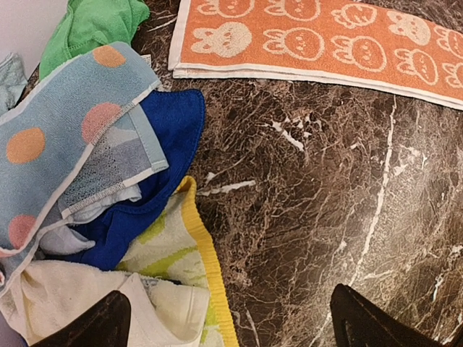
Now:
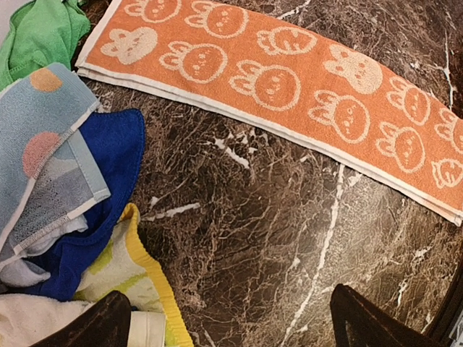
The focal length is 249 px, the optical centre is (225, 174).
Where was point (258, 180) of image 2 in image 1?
[312, 162]
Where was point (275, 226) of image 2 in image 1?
[326, 208]
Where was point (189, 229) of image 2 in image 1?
[243, 206]
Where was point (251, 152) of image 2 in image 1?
[306, 136]
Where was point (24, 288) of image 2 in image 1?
[65, 255]
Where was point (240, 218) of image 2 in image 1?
[293, 198]
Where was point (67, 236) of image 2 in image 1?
[119, 204]
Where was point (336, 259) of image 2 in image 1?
[379, 245]
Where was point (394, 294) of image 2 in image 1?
[431, 288]
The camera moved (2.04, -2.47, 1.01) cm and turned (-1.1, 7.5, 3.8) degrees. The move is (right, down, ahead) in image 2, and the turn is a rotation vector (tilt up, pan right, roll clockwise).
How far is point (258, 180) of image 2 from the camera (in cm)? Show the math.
In image 1: (312, 162)
Lens distortion: small
Corrected for the turn = (312, 162) rotated by (1.1, -7.5, -3.8) degrees = (276, 153)
Parallax in y = 153 - 180 = -27 px
Pixels from centre = 153 - 174 = -21 px
Depth = (focal length * move down - pixels from centre * move ahead) / parallax = (249 * (-2.47) - (-21) * 1.01) / (-27) = (-615.03 - (-21.21)) / (-27) = -593.82 / (-27) = 22.0 cm
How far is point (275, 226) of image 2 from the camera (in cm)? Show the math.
In image 1: (326, 208)
Lens distortion: too large to triangulate
Depth: about 21.3 cm
